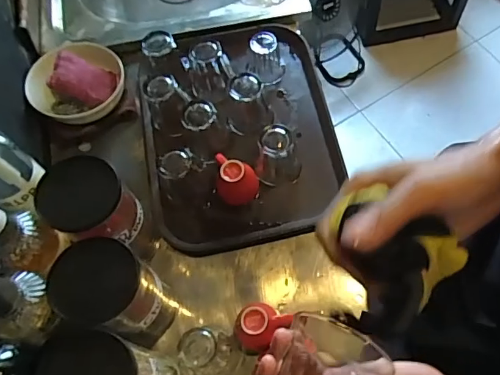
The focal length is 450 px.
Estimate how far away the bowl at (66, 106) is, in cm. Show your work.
Edges: (24, 81), (125, 81)
True size ~ 16.4 cm
Size in the image = 125 - 24 = 101 px
Distance = focal length * true size / size in the image = 450 * 16.4 / 101 = 73.1 cm
